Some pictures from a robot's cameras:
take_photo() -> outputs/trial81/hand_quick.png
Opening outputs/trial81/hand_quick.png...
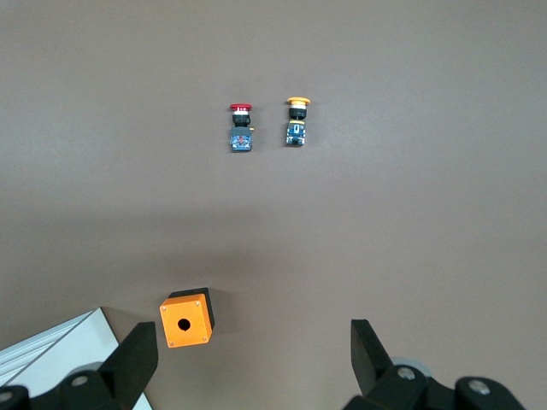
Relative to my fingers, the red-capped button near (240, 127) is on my left.
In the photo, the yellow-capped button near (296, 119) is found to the right of the gripper.
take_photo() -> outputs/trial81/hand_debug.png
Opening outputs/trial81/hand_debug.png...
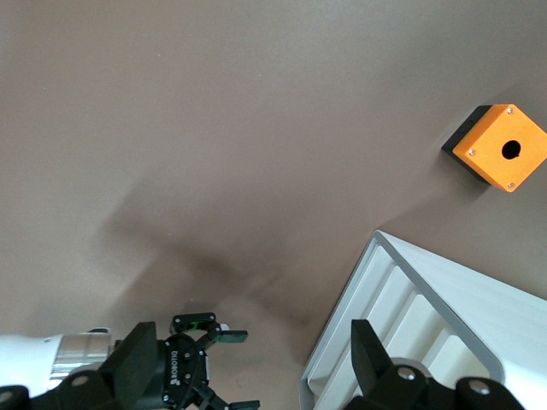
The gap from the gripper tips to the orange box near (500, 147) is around 36.4 centimeters.
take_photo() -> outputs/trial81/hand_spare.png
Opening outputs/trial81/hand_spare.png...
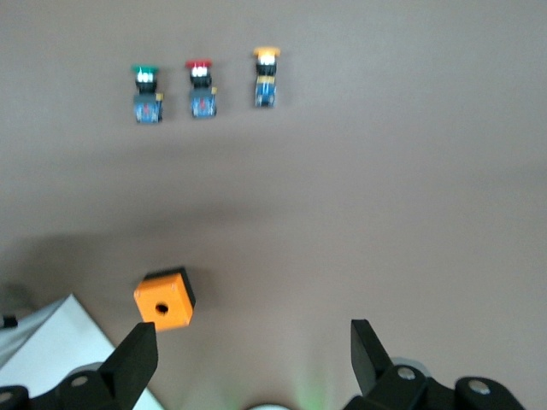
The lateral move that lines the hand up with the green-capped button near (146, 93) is 17.2 centimeters to the left.
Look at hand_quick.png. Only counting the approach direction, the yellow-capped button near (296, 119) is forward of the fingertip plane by 41.4 centimeters.
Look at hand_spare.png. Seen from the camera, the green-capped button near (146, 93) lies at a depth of 47.4 centimeters.
